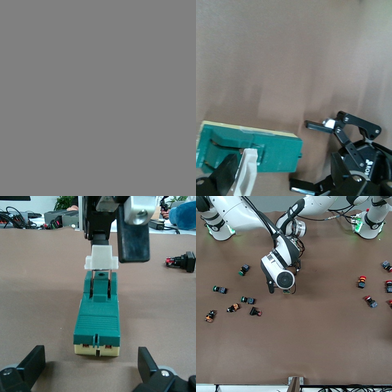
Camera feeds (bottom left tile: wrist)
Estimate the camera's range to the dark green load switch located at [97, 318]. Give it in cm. 16.0
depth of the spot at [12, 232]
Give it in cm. 63.2
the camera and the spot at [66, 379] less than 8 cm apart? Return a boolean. False
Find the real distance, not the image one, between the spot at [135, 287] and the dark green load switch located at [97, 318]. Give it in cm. 14.1
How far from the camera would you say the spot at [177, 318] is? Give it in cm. 20.9
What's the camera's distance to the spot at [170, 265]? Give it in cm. 36.0
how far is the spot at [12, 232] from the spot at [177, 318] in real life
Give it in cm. 67.5
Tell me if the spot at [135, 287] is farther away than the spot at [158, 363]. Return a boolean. True
